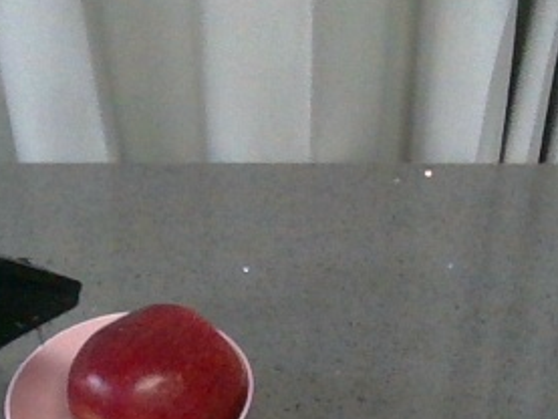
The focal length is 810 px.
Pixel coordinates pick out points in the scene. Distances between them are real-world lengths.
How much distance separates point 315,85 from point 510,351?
0.958ft

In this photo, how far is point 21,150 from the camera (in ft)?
2.401

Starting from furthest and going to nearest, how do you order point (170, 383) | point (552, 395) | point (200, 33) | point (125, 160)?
point (125, 160) → point (200, 33) → point (552, 395) → point (170, 383)

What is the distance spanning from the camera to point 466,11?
0.646 m

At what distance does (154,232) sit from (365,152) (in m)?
0.214

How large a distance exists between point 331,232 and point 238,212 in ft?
0.265

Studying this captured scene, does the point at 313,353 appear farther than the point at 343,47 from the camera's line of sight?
No

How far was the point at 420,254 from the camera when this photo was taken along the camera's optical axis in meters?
0.599

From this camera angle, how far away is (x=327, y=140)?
2.344ft

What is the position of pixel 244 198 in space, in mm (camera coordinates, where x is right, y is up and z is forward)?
(-29, 9, 682)

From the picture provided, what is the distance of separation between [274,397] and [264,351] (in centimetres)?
4.3

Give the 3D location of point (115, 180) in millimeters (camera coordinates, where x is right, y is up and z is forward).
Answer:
(-144, 25, 709)

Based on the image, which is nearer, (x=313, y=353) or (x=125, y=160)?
(x=313, y=353)

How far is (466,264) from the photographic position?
588 mm

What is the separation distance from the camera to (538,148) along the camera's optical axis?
72.1cm

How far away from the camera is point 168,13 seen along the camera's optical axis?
68.4cm

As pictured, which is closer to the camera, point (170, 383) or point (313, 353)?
point (170, 383)

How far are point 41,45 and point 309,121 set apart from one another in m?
0.234

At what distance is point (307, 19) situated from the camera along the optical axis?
65.8 centimetres

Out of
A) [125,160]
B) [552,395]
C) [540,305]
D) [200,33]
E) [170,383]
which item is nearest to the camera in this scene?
[170,383]

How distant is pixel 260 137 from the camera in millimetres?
718

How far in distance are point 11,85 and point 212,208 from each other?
0.695ft

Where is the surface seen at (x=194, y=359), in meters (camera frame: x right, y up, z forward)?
(-0.039, -0.069, 0.363)
